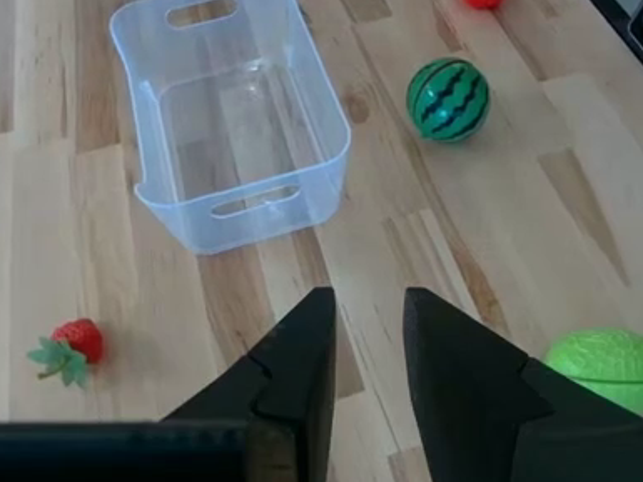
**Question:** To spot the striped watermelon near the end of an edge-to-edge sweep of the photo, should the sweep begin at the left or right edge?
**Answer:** left

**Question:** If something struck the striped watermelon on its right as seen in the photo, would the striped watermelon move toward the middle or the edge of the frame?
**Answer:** the middle

